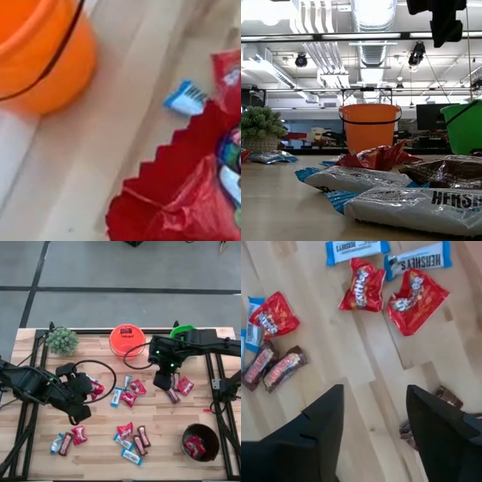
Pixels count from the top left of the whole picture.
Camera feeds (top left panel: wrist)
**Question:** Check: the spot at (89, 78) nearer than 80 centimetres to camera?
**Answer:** yes

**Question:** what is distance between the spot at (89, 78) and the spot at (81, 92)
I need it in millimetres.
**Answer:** 16 millimetres

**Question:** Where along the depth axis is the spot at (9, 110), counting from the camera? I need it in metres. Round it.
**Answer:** 0.50 metres

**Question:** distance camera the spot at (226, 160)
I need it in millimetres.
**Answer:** 94 millimetres

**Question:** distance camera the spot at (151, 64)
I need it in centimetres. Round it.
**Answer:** 49 centimetres

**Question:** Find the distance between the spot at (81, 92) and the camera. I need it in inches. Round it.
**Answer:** 20 inches

